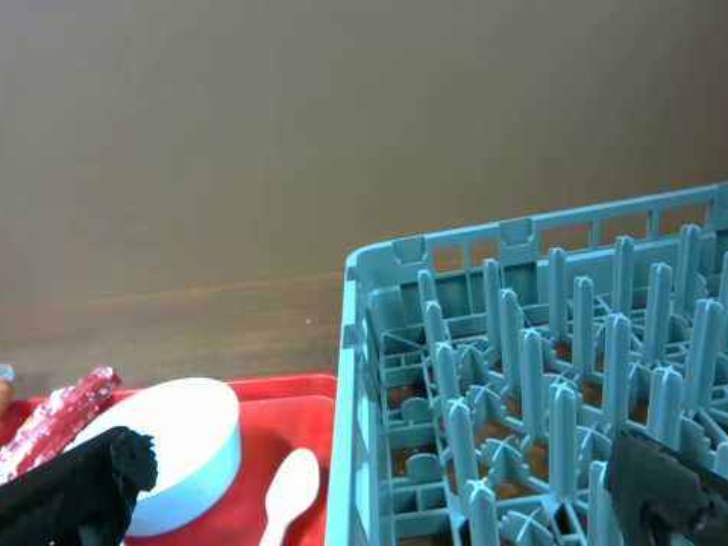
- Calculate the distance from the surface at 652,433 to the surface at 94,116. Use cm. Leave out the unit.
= 66
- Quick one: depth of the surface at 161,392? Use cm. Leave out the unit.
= 38
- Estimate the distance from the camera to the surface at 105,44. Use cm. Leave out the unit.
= 57
